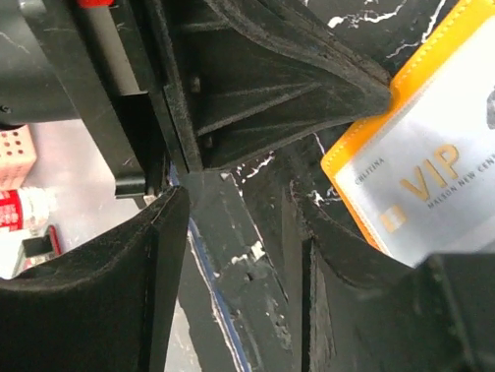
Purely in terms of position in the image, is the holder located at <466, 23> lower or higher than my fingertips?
In the image, the holder located at <466, 23> appears higher than the fingertips.

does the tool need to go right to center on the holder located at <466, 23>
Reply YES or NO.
YES

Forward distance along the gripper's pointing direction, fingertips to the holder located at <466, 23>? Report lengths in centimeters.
4.4 centimeters in the pointing direction.

